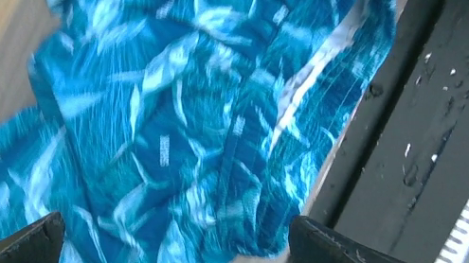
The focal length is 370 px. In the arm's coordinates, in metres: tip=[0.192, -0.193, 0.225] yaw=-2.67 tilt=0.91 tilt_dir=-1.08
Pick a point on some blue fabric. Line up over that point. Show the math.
Blue fabric: pixel (203, 74)
Going straight down, the gripper lands at: (187, 201)
Error right in the image: about 0.015 m
Error up in the image: about 0.110 m
Image right, in the arm's axes = (cos(yaw), sin(yaw)) = (cos(-2.67), sin(-2.67)) = (-0.891, -0.454)
Image up, in the arm's axes = (-sin(yaw), cos(yaw)) = (0.454, -0.891)
Move = error right * image right + error up * image up = 0.015 * (-0.891, -0.454) + 0.110 * (0.454, -0.891) = (0.037, -0.105) m
Target = tip + move = (0.192, -0.193) + (0.037, -0.105) = (0.229, -0.298) m
Length of the move = sqrt(0.037^2 + (-0.105)^2) = 0.111 m
Lined up before the move (within 0.02 m)? 0.111 >= 0.02, so no
